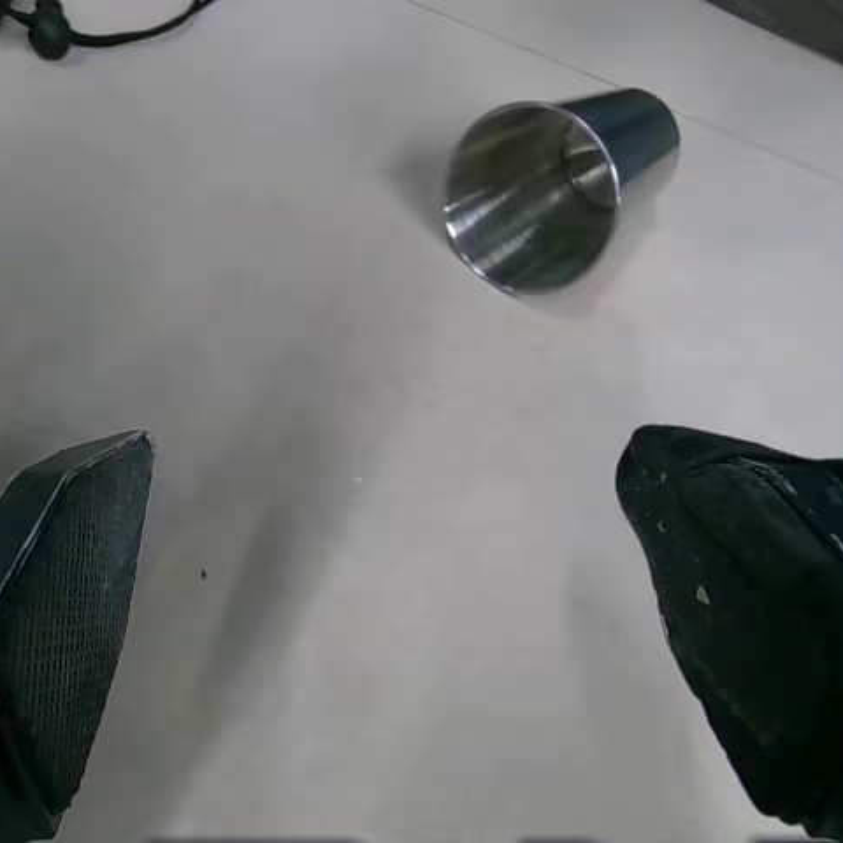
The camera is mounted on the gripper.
[request] In three-dimensional space, how far apart are the black fabric @ [768, 548] and the metal cup @ [541, 176] (inches)? Reply in plain English.
[reply] Straight-line distance, the black fabric @ [768, 548] to the metal cup @ [541, 176]: 8.2 in.
[request] What distance is the metal cup from the camera at (inches)? Answer in a sentence.
[reply] In this image, the depth of the metal cup is roughly 9.7 in.
[request] Width of the metal cup please. (in inches) Answer in a sentence.
[reply] Edge to edge, the metal cup spans 3.2 in.
